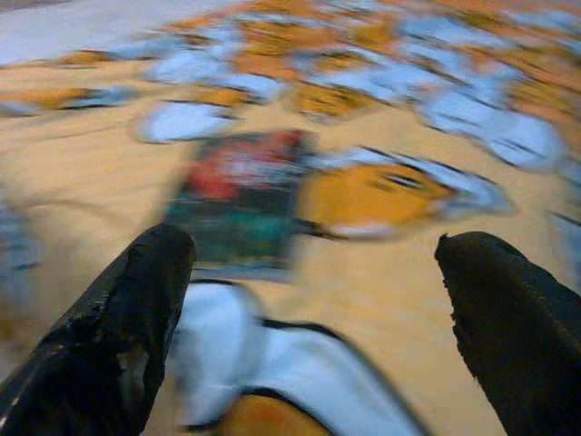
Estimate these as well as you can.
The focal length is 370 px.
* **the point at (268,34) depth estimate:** 83 cm
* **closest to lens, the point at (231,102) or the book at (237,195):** the book at (237,195)
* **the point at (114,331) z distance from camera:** 6 cm
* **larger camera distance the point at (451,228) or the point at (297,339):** the point at (451,228)
